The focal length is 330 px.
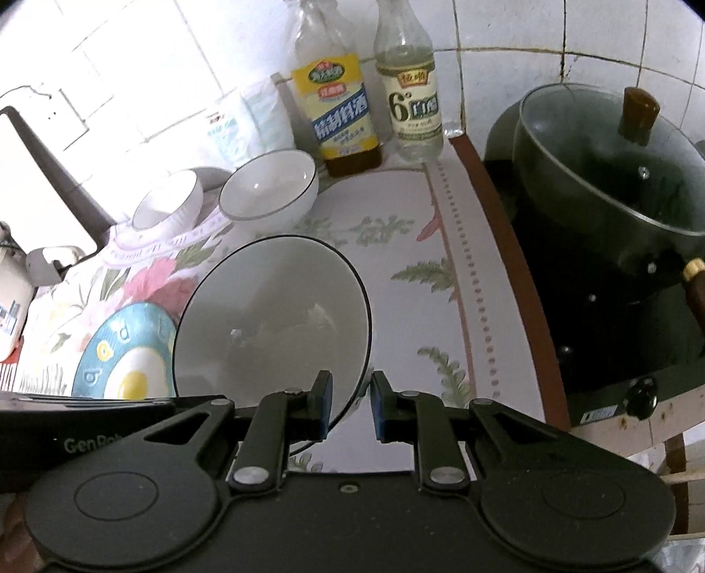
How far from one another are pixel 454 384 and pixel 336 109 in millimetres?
312

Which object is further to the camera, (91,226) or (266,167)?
(91,226)

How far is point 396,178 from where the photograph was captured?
0.398 metres

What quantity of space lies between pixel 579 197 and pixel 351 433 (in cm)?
27.1

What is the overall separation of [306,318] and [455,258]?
7.62 inches

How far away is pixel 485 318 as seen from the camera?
10.94 inches

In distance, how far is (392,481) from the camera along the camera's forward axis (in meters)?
0.055

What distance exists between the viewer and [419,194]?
0.376 meters

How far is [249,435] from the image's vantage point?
6.9 centimetres

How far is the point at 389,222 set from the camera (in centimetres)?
36.3

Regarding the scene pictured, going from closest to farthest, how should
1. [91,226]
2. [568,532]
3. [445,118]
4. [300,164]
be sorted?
[568,532] → [300,164] → [445,118] → [91,226]

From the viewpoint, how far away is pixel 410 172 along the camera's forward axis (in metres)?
0.398

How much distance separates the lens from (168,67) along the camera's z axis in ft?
1.027

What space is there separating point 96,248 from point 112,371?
0.326 meters

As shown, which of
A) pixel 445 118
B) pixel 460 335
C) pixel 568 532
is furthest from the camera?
pixel 445 118

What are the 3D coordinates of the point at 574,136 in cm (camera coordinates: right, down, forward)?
(26.8, -18.6, 30.4)

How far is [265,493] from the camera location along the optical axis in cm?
5.0

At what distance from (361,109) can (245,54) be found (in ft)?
0.545

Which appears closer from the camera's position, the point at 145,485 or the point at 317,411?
the point at 145,485

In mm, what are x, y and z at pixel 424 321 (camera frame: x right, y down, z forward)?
(65, 31, 290)

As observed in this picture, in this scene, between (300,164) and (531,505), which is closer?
(531,505)

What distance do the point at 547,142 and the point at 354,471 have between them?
0.381m

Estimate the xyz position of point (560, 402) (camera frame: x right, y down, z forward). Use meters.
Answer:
(0.170, 0.092, 0.220)
